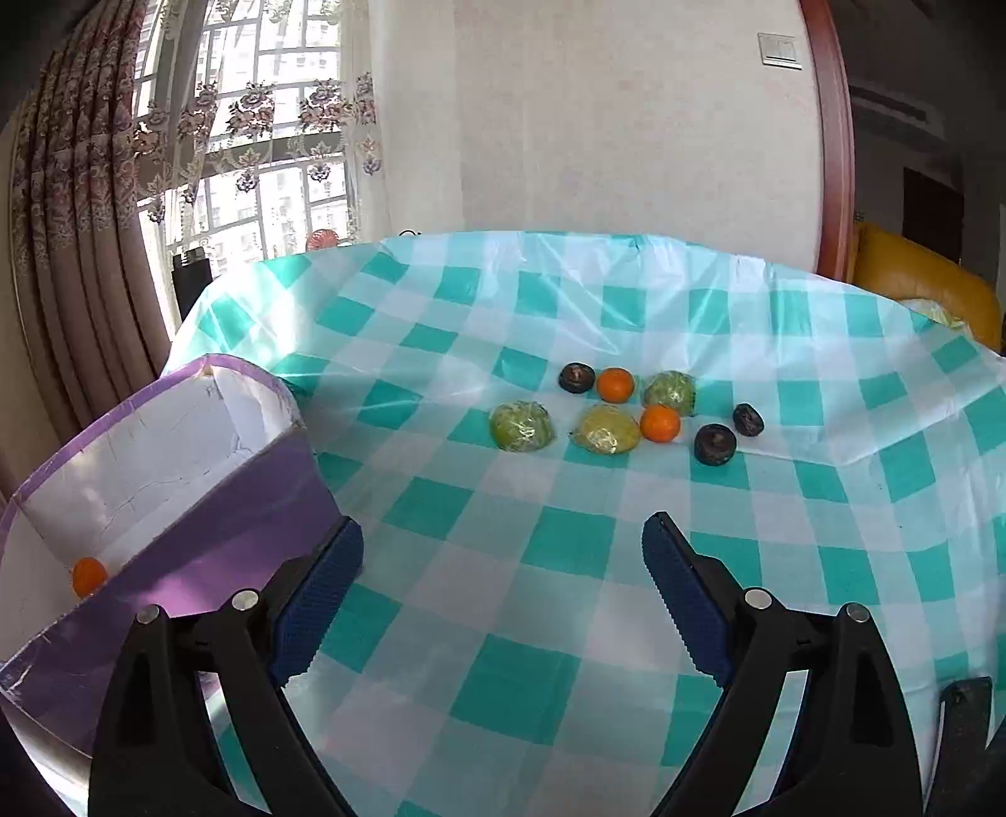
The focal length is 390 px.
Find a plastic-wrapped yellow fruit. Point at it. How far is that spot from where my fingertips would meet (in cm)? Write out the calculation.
Where the fingertips would meet: at (509, 523), depth ≈ 12.9 cm
Plastic-wrapped yellow fruit: at (605, 429), depth ≈ 33.6 cm
Forward = object depth − fingertip depth = 33.6 − 12.9 = 20.7 cm
Right of the fingertips ≈ 8.7 cm
Down from the fingertips ≈ -2.5 cm
Straight-line distance = √(forward² + right² + down²) = √(20.7² + 8.7² + (-2.5)²) = 22.6 cm
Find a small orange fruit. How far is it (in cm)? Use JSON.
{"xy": [658, 423], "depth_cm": 33.5}
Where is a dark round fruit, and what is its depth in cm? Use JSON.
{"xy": [714, 440], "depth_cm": 30.8}
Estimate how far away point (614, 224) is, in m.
0.853
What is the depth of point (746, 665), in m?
0.048
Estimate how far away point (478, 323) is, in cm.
48.9
